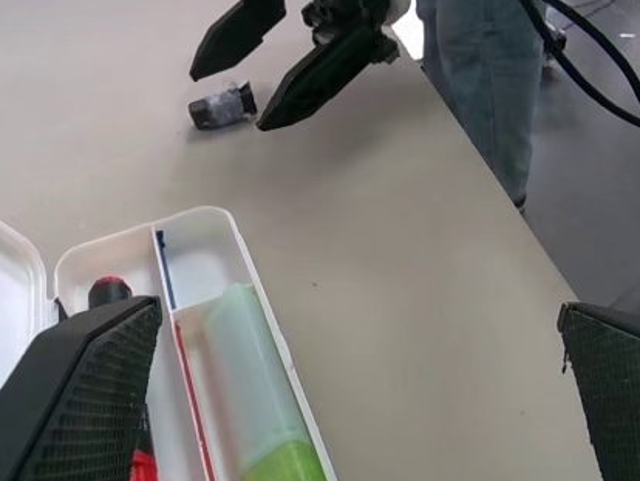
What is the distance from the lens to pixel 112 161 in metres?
0.375

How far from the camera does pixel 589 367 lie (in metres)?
0.093

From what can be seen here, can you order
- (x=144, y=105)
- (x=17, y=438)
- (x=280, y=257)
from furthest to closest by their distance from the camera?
(x=144, y=105), (x=280, y=257), (x=17, y=438)

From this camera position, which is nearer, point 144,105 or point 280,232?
point 280,232

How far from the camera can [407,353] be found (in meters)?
0.240

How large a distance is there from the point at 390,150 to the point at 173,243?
0.129 meters

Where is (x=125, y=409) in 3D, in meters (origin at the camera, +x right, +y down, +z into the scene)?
(-0.027, 0.024, 0.084)

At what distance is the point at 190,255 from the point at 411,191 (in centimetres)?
11.6

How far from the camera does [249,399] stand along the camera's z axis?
0.220 m

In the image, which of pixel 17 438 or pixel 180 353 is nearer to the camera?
pixel 17 438

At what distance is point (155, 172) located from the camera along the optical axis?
36.0 centimetres

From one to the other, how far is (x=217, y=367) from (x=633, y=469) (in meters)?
0.177

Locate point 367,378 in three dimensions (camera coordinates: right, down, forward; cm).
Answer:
(1.8, 5.4, 23.4)

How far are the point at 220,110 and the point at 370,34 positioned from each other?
10.5 centimetres

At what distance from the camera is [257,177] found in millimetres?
343

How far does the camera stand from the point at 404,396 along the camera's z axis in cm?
22.6

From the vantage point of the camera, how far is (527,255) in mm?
271

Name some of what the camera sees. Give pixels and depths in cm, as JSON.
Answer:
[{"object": "green marker", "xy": [269, 455], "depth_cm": 19.9}]
